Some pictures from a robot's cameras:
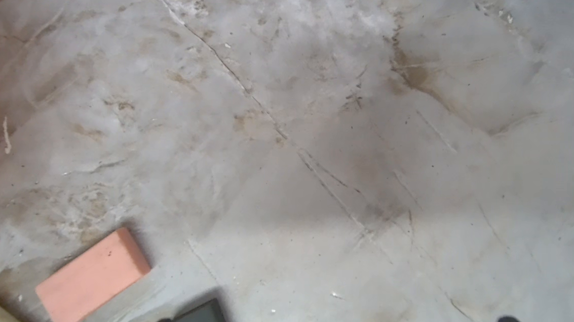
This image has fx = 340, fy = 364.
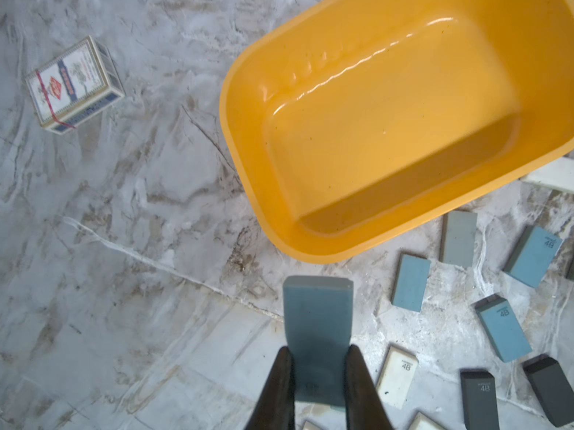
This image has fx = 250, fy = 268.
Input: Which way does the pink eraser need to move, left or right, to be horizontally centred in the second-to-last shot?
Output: right
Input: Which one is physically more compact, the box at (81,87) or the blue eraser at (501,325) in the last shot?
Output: blue eraser
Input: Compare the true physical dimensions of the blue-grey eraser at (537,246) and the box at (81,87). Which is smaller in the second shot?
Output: blue-grey eraser
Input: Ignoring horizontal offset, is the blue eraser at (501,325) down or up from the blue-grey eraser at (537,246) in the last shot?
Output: down
